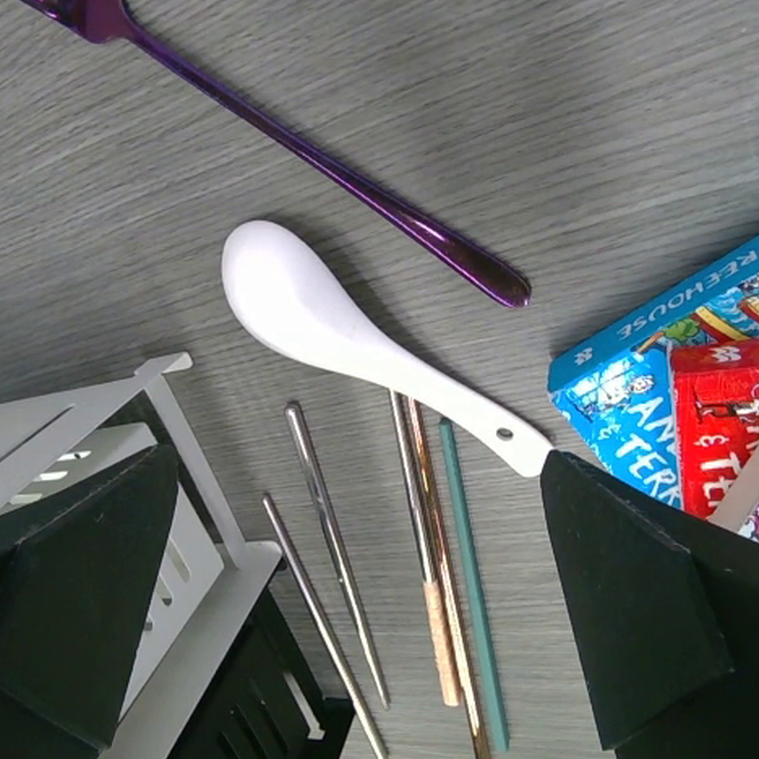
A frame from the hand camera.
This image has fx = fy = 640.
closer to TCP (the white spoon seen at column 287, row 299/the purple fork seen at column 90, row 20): The white spoon
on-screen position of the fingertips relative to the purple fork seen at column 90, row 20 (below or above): Below
